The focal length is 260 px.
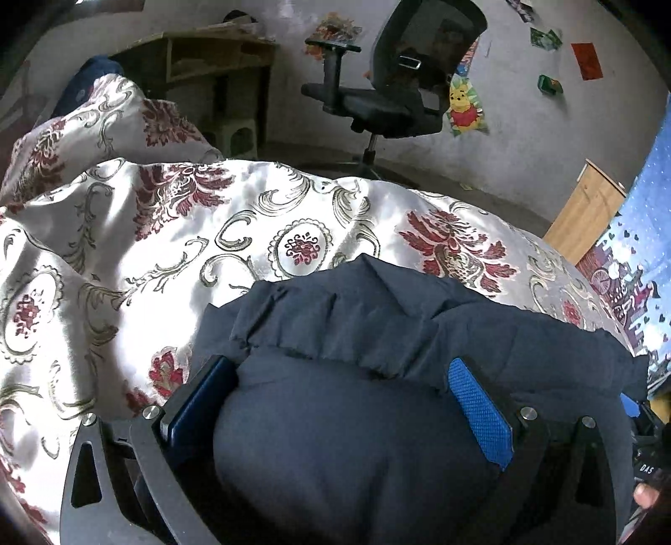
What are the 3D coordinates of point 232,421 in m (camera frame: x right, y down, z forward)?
(-0.040, 0.053, 0.082)

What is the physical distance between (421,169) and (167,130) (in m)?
1.699

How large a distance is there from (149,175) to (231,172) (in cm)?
12.6

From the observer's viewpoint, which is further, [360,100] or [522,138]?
[522,138]

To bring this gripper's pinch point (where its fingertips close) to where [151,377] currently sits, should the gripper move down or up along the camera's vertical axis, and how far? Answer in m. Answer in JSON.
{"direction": "down", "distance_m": 0.036}

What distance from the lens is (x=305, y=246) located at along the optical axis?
0.255 metres

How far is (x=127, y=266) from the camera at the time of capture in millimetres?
205

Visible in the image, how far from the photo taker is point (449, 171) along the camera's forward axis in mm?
1630

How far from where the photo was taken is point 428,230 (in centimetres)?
28.6

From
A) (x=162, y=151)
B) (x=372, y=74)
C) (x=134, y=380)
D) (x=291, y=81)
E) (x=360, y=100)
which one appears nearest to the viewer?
(x=134, y=380)

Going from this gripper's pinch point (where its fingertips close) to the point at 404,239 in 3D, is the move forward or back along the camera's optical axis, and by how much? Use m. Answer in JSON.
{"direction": "forward", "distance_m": 0.132}

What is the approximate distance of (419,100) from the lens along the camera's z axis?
0.652 metres

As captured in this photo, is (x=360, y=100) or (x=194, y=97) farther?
(x=194, y=97)

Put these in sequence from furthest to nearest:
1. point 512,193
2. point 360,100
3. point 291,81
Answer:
point 512,193 → point 291,81 → point 360,100

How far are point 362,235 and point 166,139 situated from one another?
37.2 centimetres

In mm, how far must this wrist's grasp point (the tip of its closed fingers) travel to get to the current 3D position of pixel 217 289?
135

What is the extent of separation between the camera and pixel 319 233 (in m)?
0.266

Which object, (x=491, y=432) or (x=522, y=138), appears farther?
(x=522, y=138)

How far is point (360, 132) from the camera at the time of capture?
3.197ft

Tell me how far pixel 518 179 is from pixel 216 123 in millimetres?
2117

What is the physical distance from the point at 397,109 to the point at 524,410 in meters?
0.870

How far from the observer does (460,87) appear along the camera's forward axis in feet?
3.776

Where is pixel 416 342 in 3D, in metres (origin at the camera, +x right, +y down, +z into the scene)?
(0.041, 0.031, 0.125)

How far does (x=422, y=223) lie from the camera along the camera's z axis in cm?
28.8

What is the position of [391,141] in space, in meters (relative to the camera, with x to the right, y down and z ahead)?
(0.367, -0.942, 1.529)

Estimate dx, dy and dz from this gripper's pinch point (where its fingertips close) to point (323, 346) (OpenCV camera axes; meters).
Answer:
(-0.006, -0.003, -0.009)

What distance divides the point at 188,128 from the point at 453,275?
515 mm
